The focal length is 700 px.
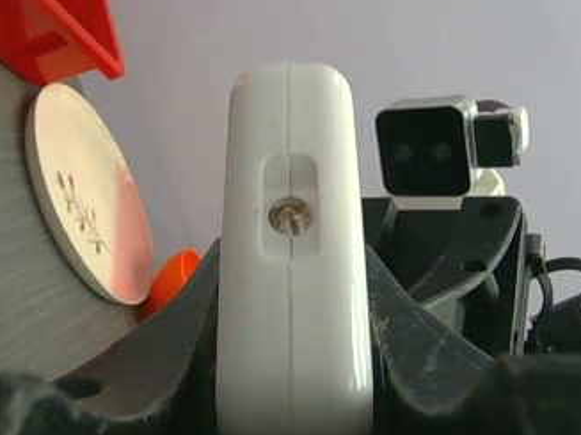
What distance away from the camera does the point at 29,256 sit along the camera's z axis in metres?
0.499

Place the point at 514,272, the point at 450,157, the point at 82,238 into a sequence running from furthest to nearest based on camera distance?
the point at 82,238
the point at 450,157
the point at 514,272

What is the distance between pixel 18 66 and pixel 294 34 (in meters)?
0.295

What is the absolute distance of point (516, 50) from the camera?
72.1cm

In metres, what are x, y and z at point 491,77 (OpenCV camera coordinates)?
(0.213, -0.149, 0.726)

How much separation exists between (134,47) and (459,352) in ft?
2.388

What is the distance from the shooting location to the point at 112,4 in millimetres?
755

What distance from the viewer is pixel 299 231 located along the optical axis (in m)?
0.080

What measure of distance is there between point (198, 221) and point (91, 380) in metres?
0.696

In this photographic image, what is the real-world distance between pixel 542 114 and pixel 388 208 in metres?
0.509

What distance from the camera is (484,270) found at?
0.773 ft

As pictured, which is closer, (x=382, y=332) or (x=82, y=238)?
(x=382, y=332)

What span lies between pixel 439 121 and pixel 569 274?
519 mm

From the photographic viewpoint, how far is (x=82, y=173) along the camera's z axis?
2.047 ft

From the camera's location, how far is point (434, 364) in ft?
0.262

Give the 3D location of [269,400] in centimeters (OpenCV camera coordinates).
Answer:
(-0.2, 1.8, 7.2)

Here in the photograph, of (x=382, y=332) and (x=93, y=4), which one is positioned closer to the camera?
(x=382, y=332)

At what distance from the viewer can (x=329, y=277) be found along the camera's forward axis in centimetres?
7.7

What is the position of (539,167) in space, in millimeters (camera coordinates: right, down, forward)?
(264, -53, 730)

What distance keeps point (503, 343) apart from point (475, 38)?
544 millimetres

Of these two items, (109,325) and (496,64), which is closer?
(109,325)

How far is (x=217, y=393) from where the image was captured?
7.4 centimetres

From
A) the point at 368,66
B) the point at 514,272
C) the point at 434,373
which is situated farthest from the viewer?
the point at 368,66
